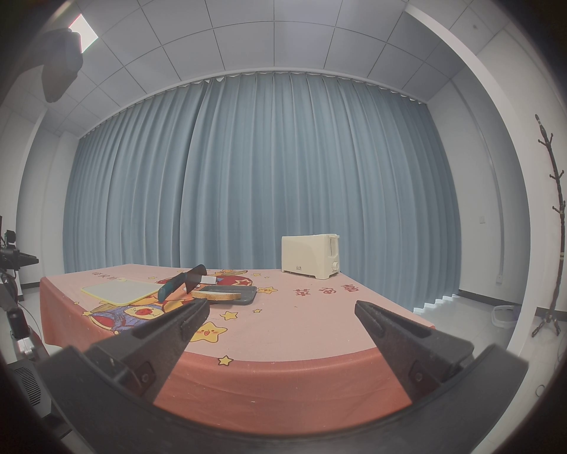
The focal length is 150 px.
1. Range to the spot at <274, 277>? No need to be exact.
~57cm.
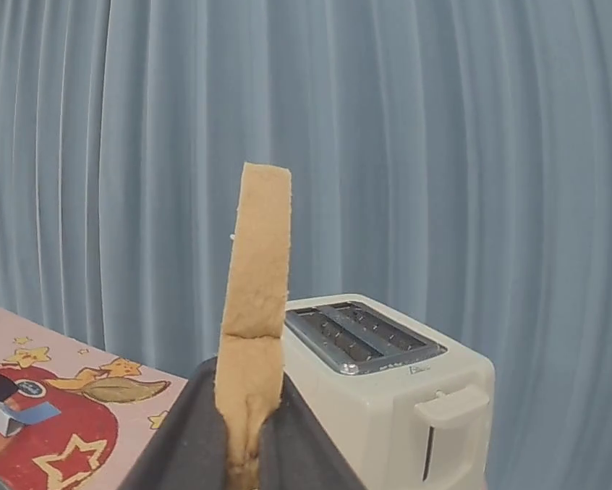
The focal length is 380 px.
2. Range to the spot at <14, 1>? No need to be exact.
~129cm.
